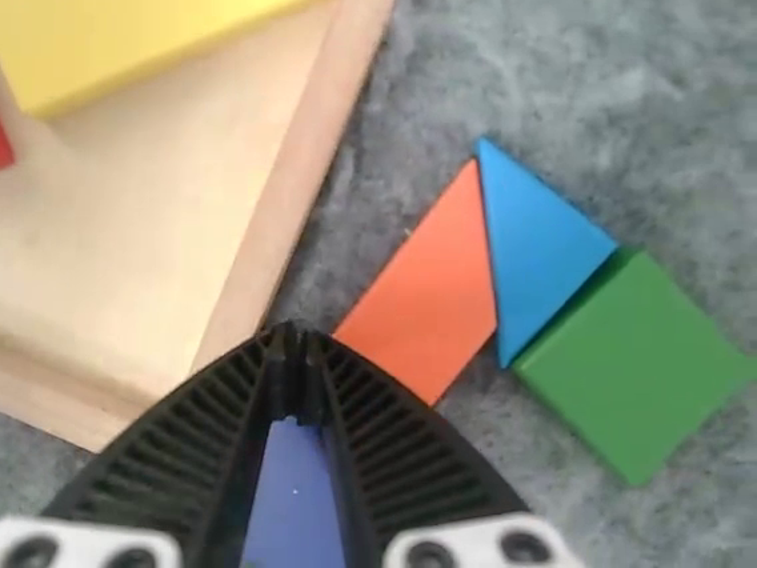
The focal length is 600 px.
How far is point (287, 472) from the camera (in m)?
0.13
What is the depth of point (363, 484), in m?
0.09
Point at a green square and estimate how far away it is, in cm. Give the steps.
Location: (631, 362)
Edge pixels: (570, 301), (695, 428)
Span in pixels = √((695 − 570)² + (428 − 301)²) = 178 px
Real span ≈ 3.6 cm
Depth = focal length × real span / span in pixels = 600 × 3.6 / 178 = 12.1 cm
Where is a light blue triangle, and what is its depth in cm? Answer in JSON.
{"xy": [536, 248], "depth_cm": 12.0}
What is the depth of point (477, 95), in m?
0.12
